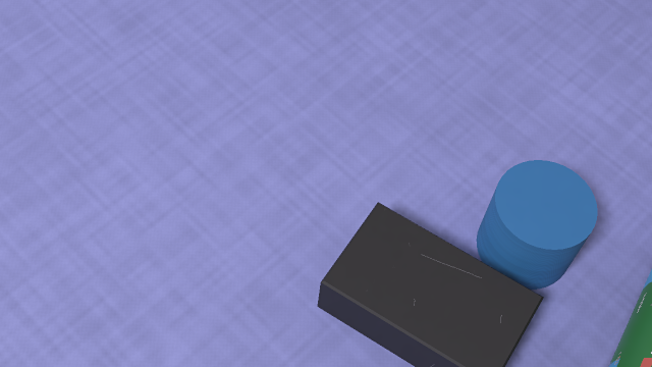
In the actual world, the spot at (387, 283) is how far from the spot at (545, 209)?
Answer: 7.3cm
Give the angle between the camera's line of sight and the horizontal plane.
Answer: 59 degrees
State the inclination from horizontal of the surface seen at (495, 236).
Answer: 90 degrees
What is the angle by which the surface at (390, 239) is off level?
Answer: 0 degrees
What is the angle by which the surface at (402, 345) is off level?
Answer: 90 degrees
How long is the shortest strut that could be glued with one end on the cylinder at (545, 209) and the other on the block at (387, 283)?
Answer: 1.0cm
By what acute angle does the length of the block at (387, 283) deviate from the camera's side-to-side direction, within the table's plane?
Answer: 32 degrees
